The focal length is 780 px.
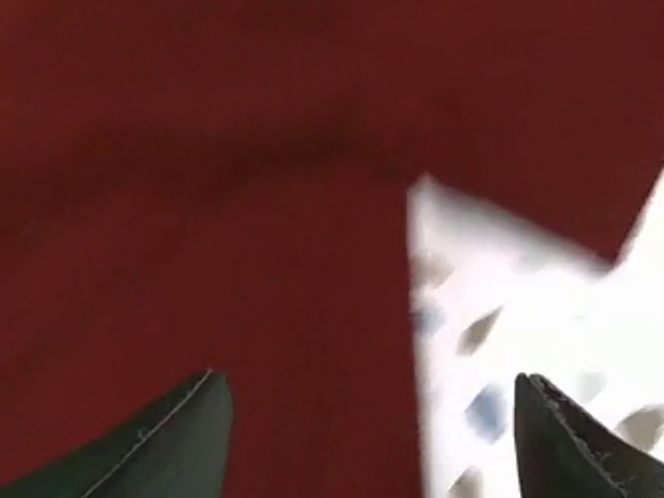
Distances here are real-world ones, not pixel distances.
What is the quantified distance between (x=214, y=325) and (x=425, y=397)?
3.35 inches

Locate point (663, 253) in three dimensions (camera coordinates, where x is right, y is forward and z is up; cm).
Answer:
(12.2, 27.6, -0.2)

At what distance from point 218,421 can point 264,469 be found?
0.162 meters

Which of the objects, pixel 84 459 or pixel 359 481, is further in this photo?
pixel 359 481

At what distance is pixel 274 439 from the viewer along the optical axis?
11.63 inches

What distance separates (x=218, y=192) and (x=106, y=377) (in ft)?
0.275

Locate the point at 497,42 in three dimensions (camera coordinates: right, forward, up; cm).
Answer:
(6.3, 29.1, 7.8)

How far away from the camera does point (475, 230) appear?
290 mm

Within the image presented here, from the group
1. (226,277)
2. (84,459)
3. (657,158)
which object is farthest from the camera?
(226,277)

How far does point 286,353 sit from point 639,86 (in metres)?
0.166

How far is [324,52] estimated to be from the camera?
0.303m

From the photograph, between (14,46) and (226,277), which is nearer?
(226,277)

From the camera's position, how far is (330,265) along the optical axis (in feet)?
0.971

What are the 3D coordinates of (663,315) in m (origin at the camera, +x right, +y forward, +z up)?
(0.122, 0.275, -0.025)

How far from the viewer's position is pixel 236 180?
0.306 m

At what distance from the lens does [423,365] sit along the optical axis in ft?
0.951

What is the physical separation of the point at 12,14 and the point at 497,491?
270 mm

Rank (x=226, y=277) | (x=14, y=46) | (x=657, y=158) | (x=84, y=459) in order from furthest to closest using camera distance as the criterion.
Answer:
(x=14, y=46) → (x=226, y=277) → (x=657, y=158) → (x=84, y=459)

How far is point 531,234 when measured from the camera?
0.938 ft

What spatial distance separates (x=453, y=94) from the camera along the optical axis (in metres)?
0.292

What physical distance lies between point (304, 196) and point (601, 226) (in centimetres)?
11.2

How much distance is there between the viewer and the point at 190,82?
314 mm
